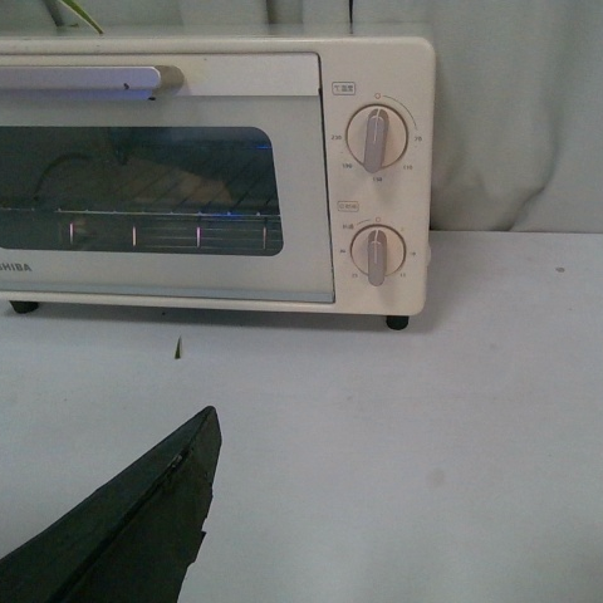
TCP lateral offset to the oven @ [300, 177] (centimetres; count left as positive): 5
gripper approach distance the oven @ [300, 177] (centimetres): 23
